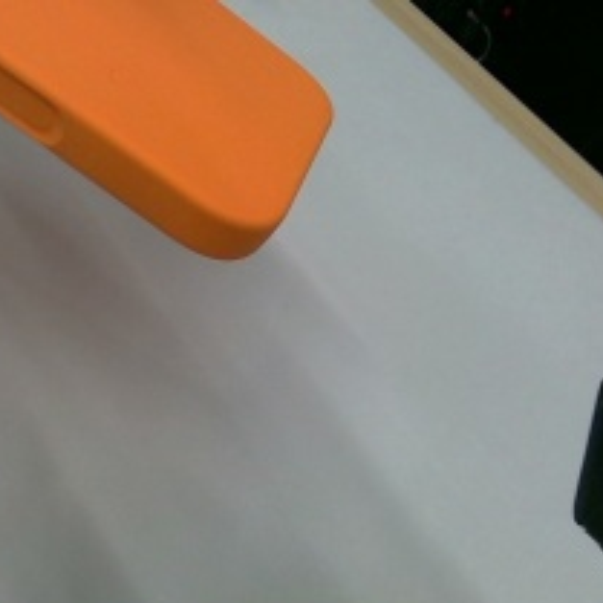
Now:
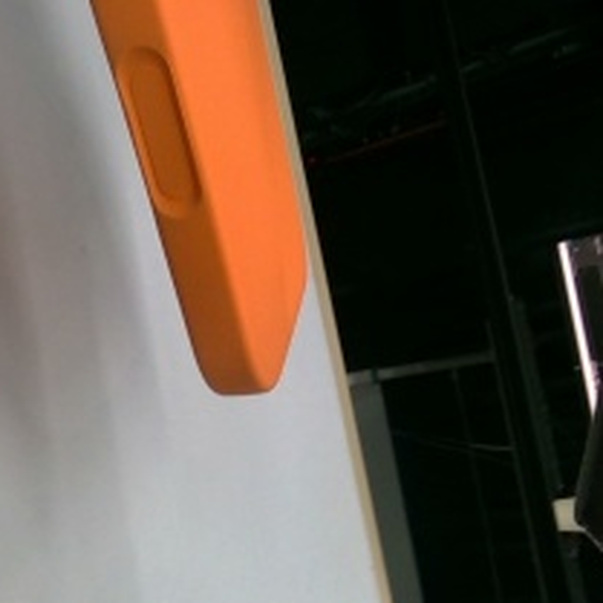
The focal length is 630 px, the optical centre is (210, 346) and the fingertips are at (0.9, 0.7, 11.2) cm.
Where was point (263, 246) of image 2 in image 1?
[204, 105]
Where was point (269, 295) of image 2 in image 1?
[231, 145]
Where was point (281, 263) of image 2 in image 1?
[250, 112]
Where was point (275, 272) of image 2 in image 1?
[241, 124]
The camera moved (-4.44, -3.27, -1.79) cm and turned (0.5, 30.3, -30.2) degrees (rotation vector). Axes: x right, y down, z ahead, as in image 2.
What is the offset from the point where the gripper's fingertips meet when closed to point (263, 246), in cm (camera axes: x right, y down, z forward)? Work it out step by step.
Same point in image 1: (204, 105)
Lens distortion: small
With the camera's turn undone = (204, 105) rotated by (-0.5, -30.3, 30.2) degrees = (-2, 29)
Parallax in x = -2 - 263 = -265 px
Pixels from centre = -2 - 210 = -212 px
Depth = (focal length * move right - pixels from centre * move ahead) / parallax = (630 * (-4.44) - (-212) * (-1.79)) / (-265) = (-2797.2 - 379.48) / (-265) = -3176.68 / (-265) = 12.0 cm
Right of the camera = (x - centre x) * depth / focal length = (263 - 210) * 12.0 / 630 = 1.0 cm
Down from the camera = (y - centre y) * depth / focal length = (246 - 346) * 12.0 / 630 = -1.9 cm
Offset = (right, down, depth) - fingertips = (1.0, -1.9, 12.0) - (0.9, 0.7, 11.2) = (0.1, -2.6, 0.8) cm
Between the fingers? no
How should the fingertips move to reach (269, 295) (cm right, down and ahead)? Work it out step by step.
Same point in image 1: (231, 145)
Lens distortion: small
With the camera's turn undone = (231, 145) rotated by (-0.5, -30.3, 30.2) degrees = (2, 84)
Parallax in x = 2 - 269 = -267 px
Pixels from centre = 2 - 210 = -208 px
Depth = (focal length * move right - pixels from centre * move ahead) / parallax = (630 * (-4.44) - (-208) * (-1.79)) / (-267) = (-2797.2 - 372.32) / (-267) = -3169.52 / (-267) = 11.9 cm
Right of the camera = (x - centre x) * depth / focal length = (269 - 210) * 11.9 / 630 = 1.1 cm
Down from the camera = (y - centre y) * depth / focal length = (295 - 346) * 11.9 / 630 = -1.0 cm
Offset = (right, down, depth) - fingertips = (1.1, -1.0, 11.9) - (0.9, 0.7, 11.2) = (0.2, -1.7, 0.7) cm
Between the fingers? maybe
